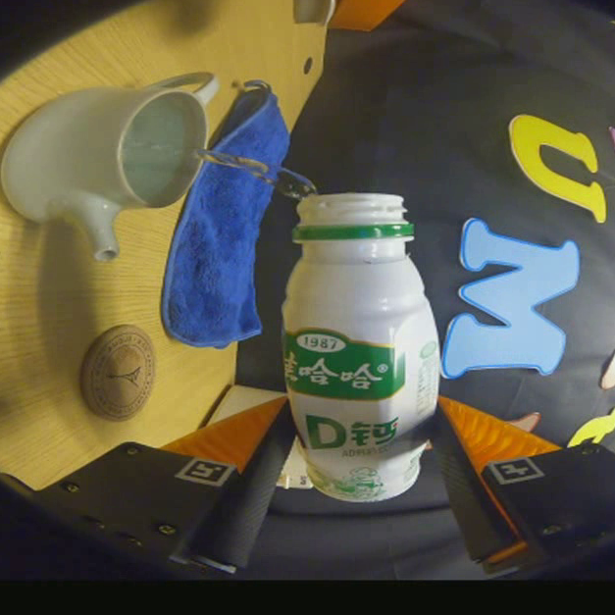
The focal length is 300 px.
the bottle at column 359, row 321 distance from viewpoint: 9.1 cm
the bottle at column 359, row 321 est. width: 5.6 cm
